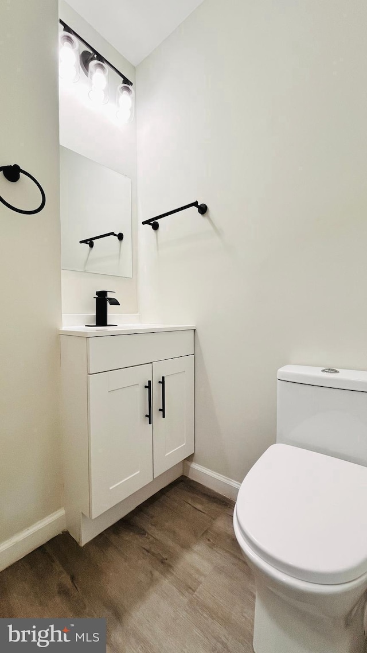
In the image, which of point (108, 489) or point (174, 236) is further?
point (174, 236)

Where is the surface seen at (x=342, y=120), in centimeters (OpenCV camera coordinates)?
(58, -75, 103)

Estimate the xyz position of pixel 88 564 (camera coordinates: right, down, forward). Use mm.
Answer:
(-357, 891, 1055)

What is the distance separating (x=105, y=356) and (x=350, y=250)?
99cm

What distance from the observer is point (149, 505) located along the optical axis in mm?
1376

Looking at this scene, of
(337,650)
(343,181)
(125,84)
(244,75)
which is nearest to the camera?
(337,650)

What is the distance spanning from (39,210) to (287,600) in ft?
4.44

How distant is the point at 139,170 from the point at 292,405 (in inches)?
66.0

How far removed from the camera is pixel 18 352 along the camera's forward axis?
1.09m

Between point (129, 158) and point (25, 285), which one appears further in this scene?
point (129, 158)

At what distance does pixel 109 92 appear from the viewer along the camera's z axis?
1.68m

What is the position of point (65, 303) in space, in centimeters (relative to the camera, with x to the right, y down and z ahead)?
(-62, -12, 147)

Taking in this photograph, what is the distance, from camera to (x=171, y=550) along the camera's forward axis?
1117 mm

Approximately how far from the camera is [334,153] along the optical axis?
3.46ft

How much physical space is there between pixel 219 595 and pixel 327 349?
933mm

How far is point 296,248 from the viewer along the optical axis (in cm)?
116

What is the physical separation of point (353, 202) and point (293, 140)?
1.23 ft

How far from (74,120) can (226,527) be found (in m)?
2.13

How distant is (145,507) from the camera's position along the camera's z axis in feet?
4.47

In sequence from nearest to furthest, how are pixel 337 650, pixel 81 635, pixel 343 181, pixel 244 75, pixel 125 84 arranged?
pixel 337 650
pixel 81 635
pixel 343 181
pixel 244 75
pixel 125 84

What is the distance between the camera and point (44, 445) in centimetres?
118

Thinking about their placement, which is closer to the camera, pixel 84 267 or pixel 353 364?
pixel 353 364

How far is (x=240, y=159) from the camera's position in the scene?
1318mm
